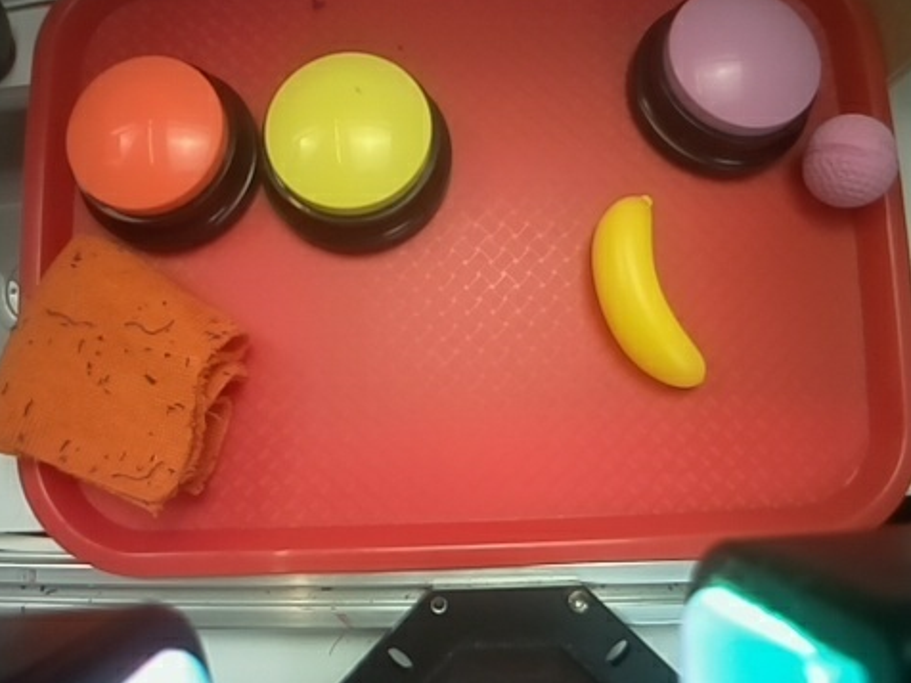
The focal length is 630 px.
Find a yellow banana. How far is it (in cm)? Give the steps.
Location: (642, 293)
Edge pixels: (610, 206), (668, 384)
Size in the image = √((668 − 610)² + (384 − 206)²) = 187 px
Actual size ≈ 8.3 cm
Distance from the camera = focal length × actual size / size in the image = 630 × 8.3 / 187 = 28.0 cm
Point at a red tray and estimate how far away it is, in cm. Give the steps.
Location: (448, 467)
Edge pixels: (22, 262), (908, 262)
Size in the image = 908 − 22 = 886 px
Actual size ≈ 41.1 cm
Distance from the camera = focal length × actual size / size in the image = 630 × 41.1 / 886 = 29.2 cm
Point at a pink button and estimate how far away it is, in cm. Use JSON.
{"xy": [743, 62], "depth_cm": 26.2}
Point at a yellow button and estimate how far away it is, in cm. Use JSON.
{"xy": [353, 136], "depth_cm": 25.8}
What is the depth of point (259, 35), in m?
0.296
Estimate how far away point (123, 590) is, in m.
0.289
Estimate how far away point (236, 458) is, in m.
0.288
